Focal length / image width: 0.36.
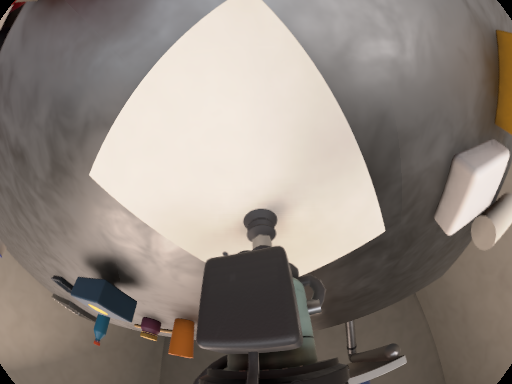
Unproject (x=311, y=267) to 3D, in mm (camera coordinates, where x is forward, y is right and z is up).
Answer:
(179, 59, -80)

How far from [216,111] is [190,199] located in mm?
61

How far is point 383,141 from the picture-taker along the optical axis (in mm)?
132

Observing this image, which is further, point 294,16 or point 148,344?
point 148,344

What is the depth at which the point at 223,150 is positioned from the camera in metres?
0.100

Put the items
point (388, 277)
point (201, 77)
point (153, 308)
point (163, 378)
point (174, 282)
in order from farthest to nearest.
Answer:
point (163, 378), point (153, 308), point (388, 277), point (174, 282), point (201, 77)

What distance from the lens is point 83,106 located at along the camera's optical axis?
9.7 centimetres

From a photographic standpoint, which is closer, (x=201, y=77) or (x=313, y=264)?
(x=201, y=77)

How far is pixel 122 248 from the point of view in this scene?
0.205 metres

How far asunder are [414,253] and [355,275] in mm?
146

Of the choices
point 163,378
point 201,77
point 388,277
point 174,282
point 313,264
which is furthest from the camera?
point 163,378

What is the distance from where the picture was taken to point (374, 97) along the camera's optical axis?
11.0 centimetres

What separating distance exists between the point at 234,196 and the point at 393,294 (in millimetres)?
647

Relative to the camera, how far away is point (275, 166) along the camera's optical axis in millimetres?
108

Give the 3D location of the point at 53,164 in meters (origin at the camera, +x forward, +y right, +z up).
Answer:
(0.122, -0.237, 0.032)

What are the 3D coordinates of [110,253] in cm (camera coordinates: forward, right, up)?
(21.5, -22.5, -9.5)

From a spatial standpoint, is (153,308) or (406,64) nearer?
(406,64)

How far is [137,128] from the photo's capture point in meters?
0.088

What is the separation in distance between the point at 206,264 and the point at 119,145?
3.61 inches

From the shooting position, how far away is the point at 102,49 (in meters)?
0.074

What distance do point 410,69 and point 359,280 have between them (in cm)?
34.6

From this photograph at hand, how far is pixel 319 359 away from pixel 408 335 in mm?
2108

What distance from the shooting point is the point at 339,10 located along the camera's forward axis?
0.237ft
